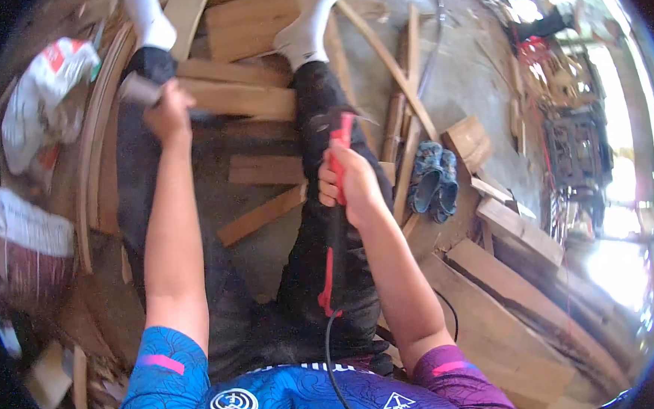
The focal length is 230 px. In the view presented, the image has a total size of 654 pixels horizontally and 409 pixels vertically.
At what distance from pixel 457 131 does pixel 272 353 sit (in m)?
0.97

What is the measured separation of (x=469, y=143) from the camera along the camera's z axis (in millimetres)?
816

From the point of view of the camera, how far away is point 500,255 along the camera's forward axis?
792 millimetres

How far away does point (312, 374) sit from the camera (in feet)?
0.83

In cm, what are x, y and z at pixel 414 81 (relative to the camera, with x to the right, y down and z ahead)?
(32.9, -46.6, 74.0)

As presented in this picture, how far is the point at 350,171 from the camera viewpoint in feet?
1.00

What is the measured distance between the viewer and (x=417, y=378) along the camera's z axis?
0.22 metres

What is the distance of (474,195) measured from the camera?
949 mm

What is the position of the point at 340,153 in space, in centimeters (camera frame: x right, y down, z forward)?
(1.9, -7.1, 31.8)

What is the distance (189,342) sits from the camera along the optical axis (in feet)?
0.64

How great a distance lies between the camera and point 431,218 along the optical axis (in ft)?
2.69

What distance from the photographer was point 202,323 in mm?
250

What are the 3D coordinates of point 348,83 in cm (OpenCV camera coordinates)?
(5.9, -34.5, 58.9)
